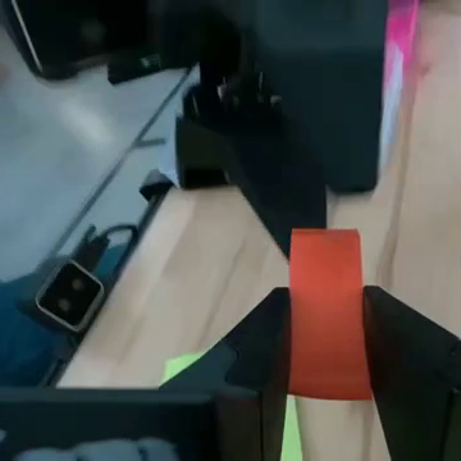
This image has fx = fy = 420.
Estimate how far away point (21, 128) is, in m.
3.50
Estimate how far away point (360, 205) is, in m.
0.30
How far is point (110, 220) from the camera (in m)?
1.99
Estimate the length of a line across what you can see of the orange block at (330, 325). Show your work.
Physical size ≈ 4.6 cm
Edge pixels: (330, 229), (330, 398)
Size in pixels = 398 - 229 = 169 px
